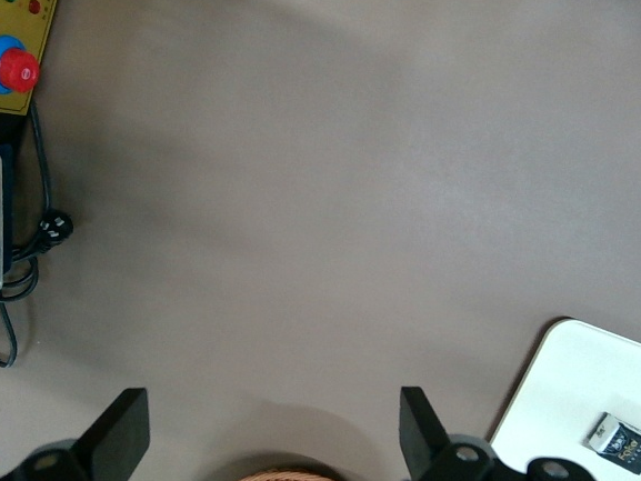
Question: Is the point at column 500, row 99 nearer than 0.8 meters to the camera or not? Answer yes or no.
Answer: yes

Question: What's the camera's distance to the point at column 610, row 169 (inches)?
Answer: roughly 19.0 inches

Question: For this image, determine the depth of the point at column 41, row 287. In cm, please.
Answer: roughly 54.4 centimeters

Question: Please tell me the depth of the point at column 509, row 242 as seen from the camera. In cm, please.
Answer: roughly 50.2 centimeters

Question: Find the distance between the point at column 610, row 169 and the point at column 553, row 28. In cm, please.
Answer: roughly 16.9 centimeters

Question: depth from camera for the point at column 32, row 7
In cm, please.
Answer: roughly 44.2 centimeters

